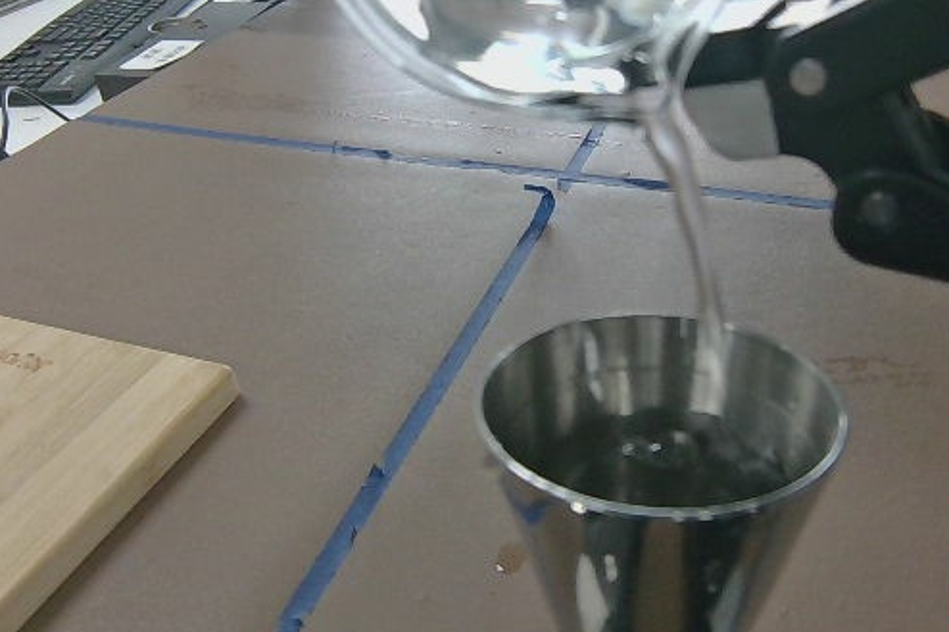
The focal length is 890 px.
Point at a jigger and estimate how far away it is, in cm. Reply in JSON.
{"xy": [663, 469], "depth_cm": 12.8}
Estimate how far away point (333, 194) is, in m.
0.58
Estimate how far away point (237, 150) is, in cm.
63.6
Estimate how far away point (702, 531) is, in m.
0.10
